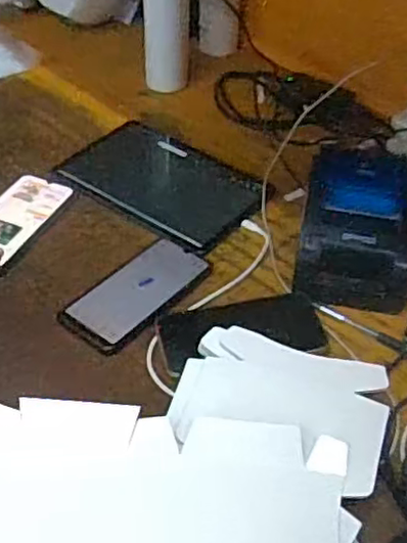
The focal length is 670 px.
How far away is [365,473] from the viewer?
21.89 inches

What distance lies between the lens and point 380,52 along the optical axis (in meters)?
0.909

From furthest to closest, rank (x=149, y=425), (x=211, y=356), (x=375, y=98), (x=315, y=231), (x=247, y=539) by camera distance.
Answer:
(x=375, y=98)
(x=315, y=231)
(x=211, y=356)
(x=149, y=425)
(x=247, y=539)

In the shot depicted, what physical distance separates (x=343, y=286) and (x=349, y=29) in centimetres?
41.2

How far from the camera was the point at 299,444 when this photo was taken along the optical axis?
1.839 ft

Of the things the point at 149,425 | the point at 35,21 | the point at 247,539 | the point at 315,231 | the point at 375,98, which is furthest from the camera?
the point at 35,21

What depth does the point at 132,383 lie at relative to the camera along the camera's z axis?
63.2 cm

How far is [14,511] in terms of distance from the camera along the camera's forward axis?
540 millimetres

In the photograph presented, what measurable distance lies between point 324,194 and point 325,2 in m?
0.362

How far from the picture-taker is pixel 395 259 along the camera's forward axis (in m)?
0.708

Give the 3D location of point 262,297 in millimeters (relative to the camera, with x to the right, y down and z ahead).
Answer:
(65, 29, 736)

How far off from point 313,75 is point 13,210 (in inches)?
18.34

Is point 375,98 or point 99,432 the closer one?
point 99,432

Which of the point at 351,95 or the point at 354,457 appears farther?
the point at 351,95

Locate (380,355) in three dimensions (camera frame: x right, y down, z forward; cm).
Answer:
(18.3, 8.7, 67.9)

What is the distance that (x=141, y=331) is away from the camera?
2.246ft

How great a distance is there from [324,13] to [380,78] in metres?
0.130

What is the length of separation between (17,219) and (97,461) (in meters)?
0.341

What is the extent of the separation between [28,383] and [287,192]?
1.352ft

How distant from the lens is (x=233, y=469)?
1.829 feet

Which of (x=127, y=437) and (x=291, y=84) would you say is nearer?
(x=127, y=437)

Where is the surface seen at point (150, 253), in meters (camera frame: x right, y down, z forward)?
(-0.058, -0.020, 0.758)

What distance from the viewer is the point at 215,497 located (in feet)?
1.806
